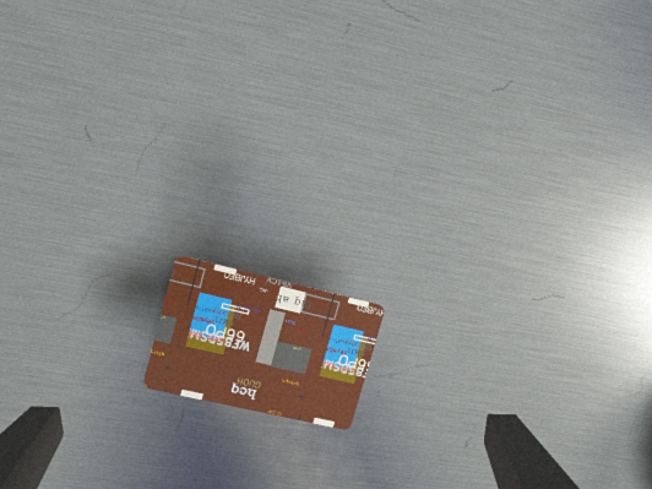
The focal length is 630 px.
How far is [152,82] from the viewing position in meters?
0.23

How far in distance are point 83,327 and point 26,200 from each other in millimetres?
52

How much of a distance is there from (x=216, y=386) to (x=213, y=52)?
12.9 cm

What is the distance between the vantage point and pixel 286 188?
244 mm

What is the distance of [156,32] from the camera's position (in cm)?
22.7

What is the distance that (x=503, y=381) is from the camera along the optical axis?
0.891 feet

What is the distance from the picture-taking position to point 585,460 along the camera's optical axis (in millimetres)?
284

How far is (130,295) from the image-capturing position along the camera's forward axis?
239 mm

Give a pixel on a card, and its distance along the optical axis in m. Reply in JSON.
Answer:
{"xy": [262, 343], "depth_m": 0.250}

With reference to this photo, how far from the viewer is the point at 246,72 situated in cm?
23.5

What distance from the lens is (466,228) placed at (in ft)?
0.85

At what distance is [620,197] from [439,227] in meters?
0.08

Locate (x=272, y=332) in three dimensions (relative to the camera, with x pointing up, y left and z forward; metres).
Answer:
(-0.035, 0.021, 0.250)

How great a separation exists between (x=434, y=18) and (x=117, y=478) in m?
0.22

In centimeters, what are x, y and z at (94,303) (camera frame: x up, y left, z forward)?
(-2.2, 8.8, 23.7)
